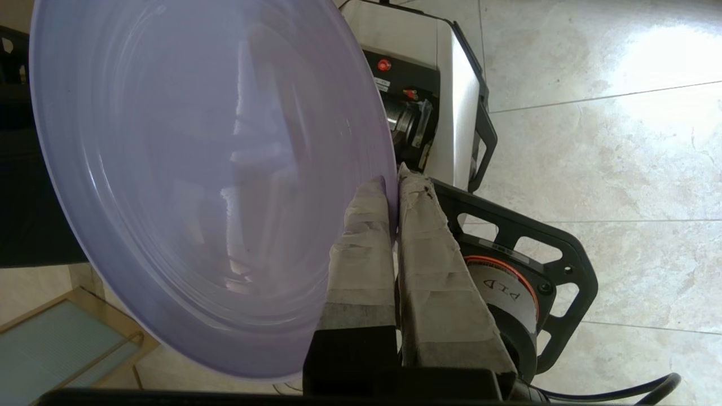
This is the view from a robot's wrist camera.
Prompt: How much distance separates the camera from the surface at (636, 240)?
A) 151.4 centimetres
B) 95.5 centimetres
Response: B

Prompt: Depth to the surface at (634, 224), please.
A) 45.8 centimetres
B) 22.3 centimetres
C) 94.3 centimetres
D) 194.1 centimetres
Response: C

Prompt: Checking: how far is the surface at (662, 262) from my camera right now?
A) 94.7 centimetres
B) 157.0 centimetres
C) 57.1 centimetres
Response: A

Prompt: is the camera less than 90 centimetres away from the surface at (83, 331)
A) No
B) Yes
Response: A

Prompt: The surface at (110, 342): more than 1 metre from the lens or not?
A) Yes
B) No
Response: A

